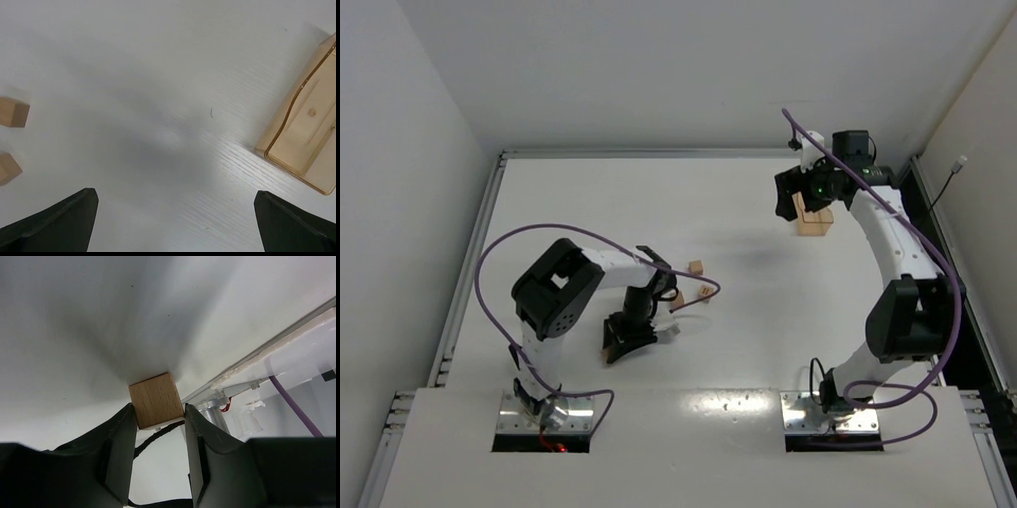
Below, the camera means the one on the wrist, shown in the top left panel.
- forward reach from the jaw tips to the pale tan open tray at pixel 321,134: 15.7 centimetres
- gripper lateral delta to the pale tan open tray at pixel 321,134: 17.7 centimetres right
